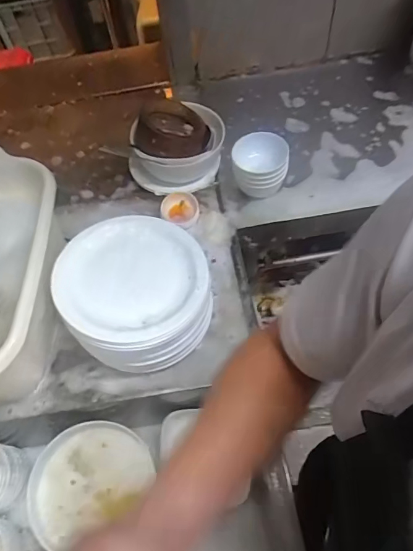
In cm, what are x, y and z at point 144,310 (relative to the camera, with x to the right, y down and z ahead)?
(-9.0, 5.1, 59.4)

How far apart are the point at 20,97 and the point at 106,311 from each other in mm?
1002

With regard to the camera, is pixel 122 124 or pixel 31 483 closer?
pixel 31 483

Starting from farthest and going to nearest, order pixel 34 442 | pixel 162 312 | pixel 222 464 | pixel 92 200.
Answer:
pixel 92 200
pixel 34 442
pixel 162 312
pixel 222 464

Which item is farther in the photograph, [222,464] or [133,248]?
[133,248]

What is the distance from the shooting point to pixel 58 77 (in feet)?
3.816

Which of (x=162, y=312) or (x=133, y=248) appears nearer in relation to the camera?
(x=162, y=312)

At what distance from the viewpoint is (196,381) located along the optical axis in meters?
0.651

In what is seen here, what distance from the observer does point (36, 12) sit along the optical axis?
2302mm

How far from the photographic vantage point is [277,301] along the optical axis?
111.6 cm

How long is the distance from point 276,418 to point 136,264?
0.323m

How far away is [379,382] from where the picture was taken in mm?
269

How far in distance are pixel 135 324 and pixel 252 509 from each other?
1.458 feet

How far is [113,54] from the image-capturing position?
42.97 inches

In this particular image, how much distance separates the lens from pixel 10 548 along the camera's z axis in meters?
0.689

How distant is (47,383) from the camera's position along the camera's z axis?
658 millimetres

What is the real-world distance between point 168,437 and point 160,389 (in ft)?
0.357

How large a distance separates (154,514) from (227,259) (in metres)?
0.453

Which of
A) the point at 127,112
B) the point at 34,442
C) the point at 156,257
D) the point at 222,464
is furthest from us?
the point at 127,112

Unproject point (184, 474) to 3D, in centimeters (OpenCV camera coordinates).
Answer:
(-2.3, 21.0, 42.6)

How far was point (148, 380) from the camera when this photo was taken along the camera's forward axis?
0.645 metres

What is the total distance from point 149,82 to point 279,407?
3.172 feet

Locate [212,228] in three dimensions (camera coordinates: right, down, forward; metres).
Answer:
(0.012, -0.093, 0.802)
